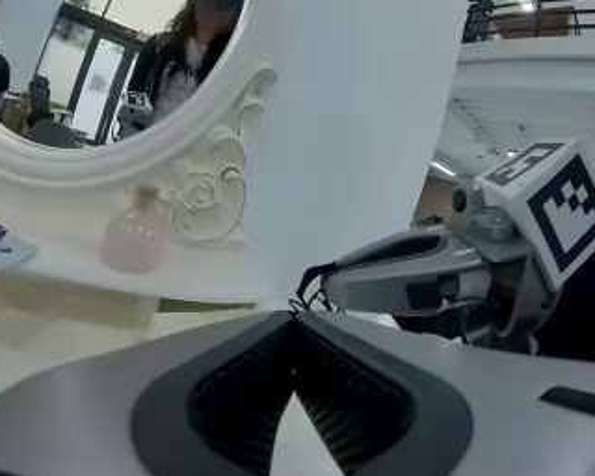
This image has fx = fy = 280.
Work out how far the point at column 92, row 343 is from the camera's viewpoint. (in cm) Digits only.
30.2

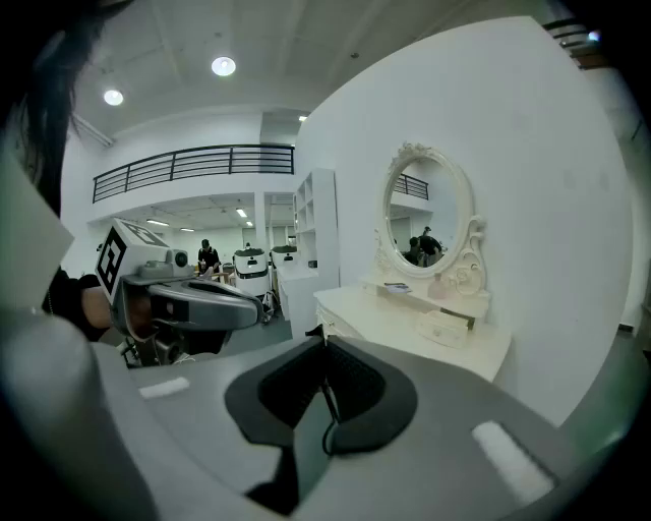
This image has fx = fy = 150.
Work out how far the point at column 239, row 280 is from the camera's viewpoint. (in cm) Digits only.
246.9

